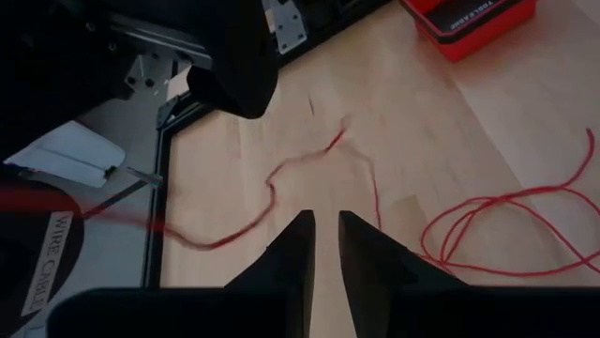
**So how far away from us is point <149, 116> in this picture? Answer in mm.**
It's about 2424 mm away.

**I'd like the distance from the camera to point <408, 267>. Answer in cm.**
About 6.6 cm.

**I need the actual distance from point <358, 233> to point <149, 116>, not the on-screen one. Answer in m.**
I get 2.687 m.

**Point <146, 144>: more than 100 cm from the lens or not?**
yes

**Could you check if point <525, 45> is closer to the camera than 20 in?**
yes

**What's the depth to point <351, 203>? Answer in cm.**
I'd say 34.9 cm.

